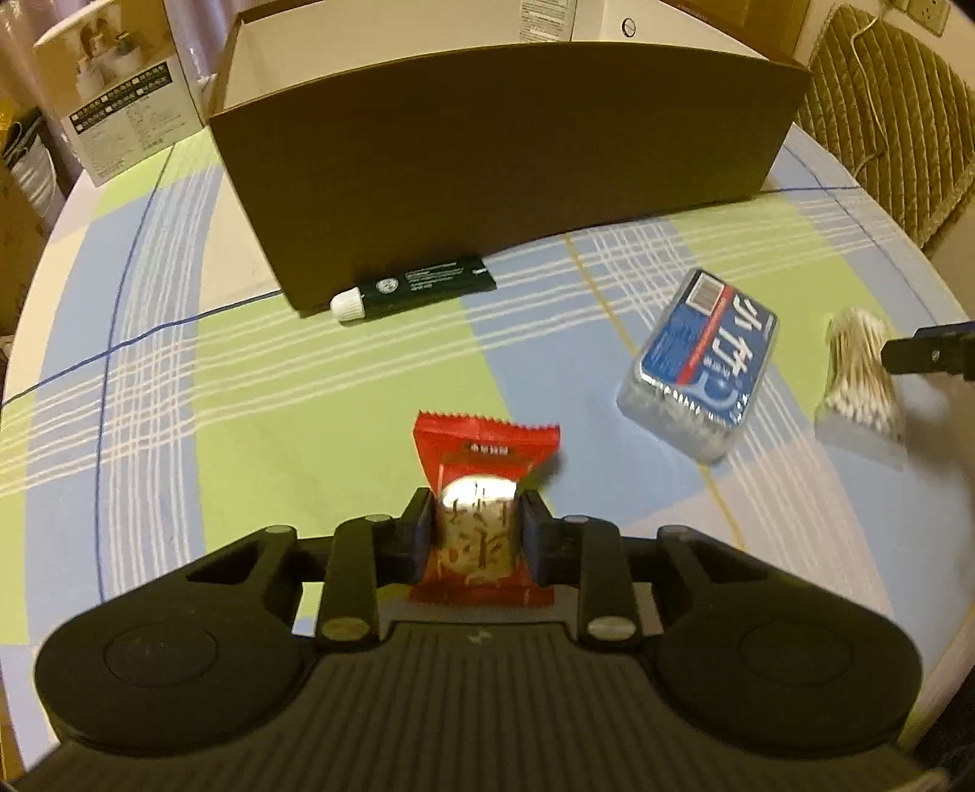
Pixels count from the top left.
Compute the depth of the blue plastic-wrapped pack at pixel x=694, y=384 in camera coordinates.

It's about 16.8 cm away.

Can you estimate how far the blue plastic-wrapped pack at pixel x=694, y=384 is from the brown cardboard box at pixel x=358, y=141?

Roughly 16.4 cm in a straight line.

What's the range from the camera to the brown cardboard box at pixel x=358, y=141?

It's 15.2 cm away.

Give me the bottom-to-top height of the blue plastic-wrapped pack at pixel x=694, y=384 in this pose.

It's 3.0 cm tall.

